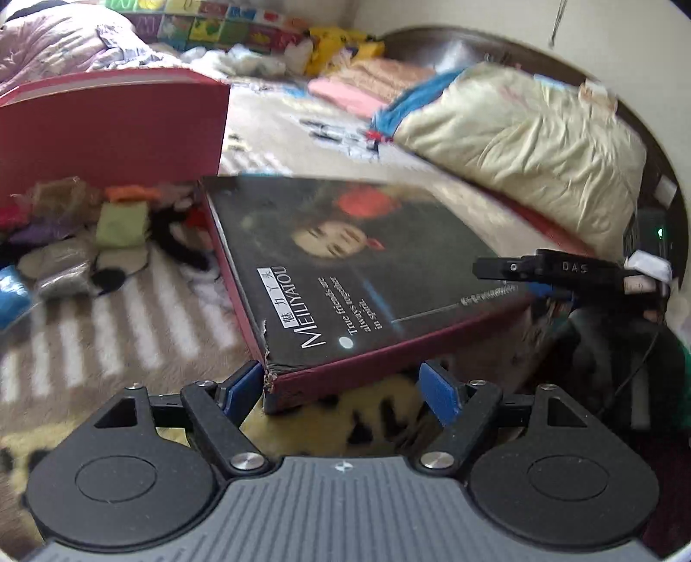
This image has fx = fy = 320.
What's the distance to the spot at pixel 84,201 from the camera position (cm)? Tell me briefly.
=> The distance between the lens and the spot at pixel 84,201 is 19.1 centimetres.
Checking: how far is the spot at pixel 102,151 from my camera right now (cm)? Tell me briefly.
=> Looking through the camera, the spot at pixel 102,151 is about 21.0 centimetres away.
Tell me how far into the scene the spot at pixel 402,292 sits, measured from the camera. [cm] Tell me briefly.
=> The z-distance from the camera to the spot at pixel 402,292 is 19.7 centimetres.
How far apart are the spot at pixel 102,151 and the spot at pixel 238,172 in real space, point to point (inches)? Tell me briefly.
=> Straight-line distance, the spot at pixel 102,151 to the spot at pixel 238,172: 6.6 inches.
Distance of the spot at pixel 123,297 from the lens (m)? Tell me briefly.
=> Measured from the camera, the spot at pixel 123,297 is 0.170 metres away.
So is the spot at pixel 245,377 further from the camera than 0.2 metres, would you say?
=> nope
